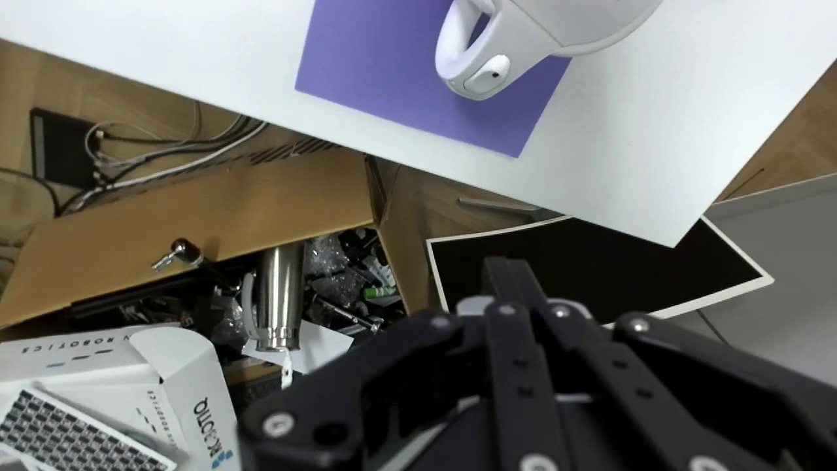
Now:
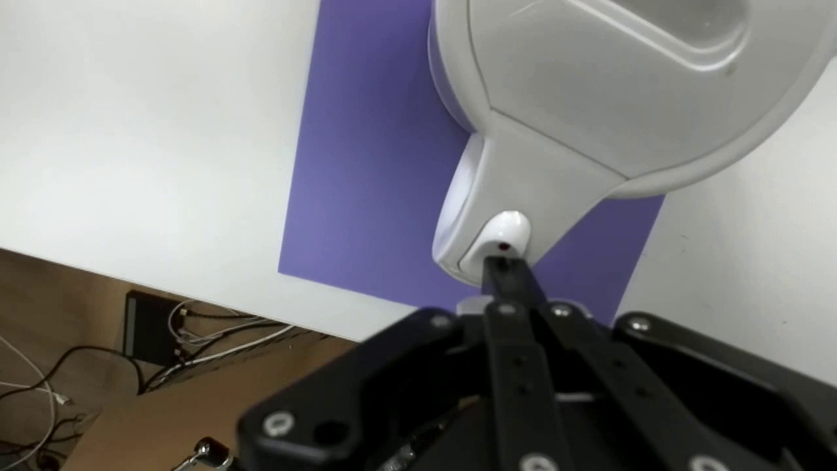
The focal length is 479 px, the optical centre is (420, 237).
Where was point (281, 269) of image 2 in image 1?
[298, 86]
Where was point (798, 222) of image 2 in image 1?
[650, 77]
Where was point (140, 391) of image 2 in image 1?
[56, 214]
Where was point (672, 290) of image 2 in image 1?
[568, 119]
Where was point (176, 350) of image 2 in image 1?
[95, 173]
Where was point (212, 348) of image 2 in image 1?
[134, 173]
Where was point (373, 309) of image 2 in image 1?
[366, 123]
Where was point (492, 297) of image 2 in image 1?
on the gripper
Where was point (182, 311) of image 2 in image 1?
[98, 133]
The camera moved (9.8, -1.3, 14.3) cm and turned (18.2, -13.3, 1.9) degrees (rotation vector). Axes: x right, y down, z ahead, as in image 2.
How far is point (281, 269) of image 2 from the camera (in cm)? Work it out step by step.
In image 1: (298, 86)
Lens distortion: small
Without the rotation = (298, 86) rotated by (-18.2, 13.3, -1.9) degrees = (413, 248)
Shift in x = 413 − 281 = 132 px
Pixels from centre = 413 − 420 = -7 px
Depth = (focal length × move right − pixels from centre × move ahead) / shift = (479 × 9.8 − (-7) × 14.3) / 132 = (4694.2 − (-100.1)) / 132 = 4794.3 / 132 = 36.3 cm
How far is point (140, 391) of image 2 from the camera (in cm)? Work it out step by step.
In image 1: (56, 214)
Lens distortion: small
Without the rotation = (56, 214) rotated by (-18.2, 13.3, -1.9) degrees = (200, 372)
Shift in x = 200 − 140 = 60 px
Pixels from centre = 200 − 420 = -220 px
Depth = (focal length × move right − pixels from centre × move ahead) / shift = (479 × 9.8 − (-220) × 14.3) / 60 = (4694.2 − (-3146)) / 60 = 7840.2 / 60 = 130.7 cm
